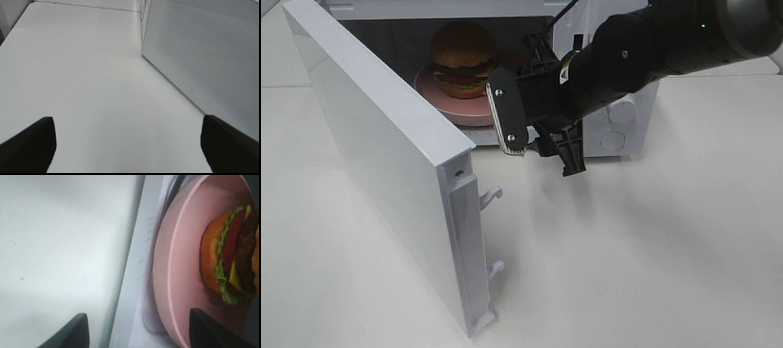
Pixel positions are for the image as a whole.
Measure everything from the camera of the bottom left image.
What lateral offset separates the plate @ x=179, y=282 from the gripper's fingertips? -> 5 centimeters right.
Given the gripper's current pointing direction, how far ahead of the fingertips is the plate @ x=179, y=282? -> Around 13 centimeters.
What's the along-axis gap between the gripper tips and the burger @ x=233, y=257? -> Around 13 centimeters.
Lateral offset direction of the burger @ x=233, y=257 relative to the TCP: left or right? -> Right.
